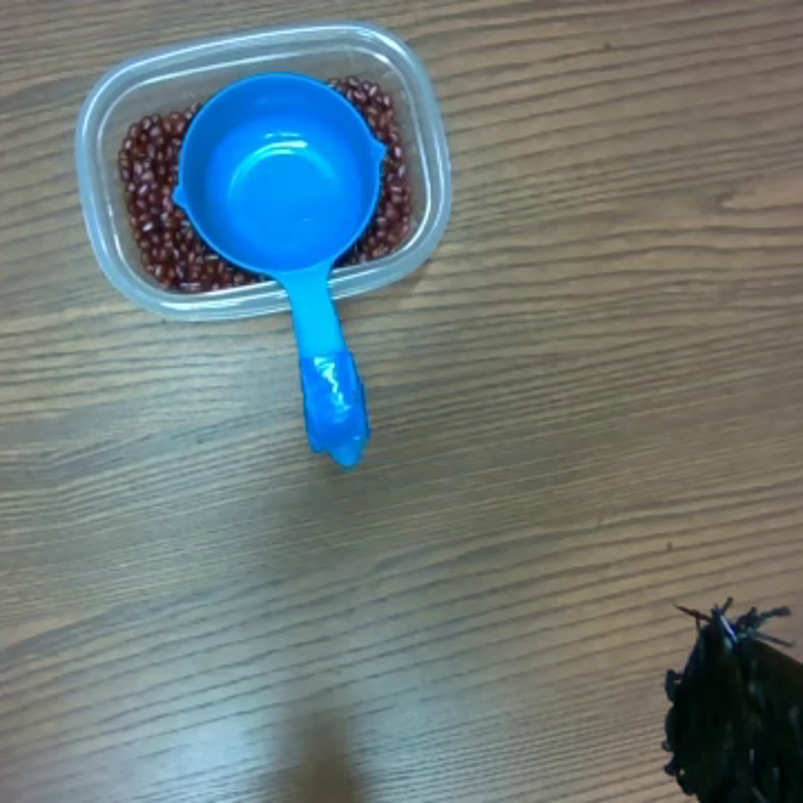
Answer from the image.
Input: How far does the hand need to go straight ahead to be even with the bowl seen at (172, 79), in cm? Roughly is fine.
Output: Around 28 cm to go.
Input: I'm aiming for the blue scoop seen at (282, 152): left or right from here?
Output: Easy: left.
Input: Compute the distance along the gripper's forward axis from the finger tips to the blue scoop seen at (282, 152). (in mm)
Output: Roughly 296 mm.
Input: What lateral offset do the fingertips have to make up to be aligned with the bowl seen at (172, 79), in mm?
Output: From here, 75 mm left.
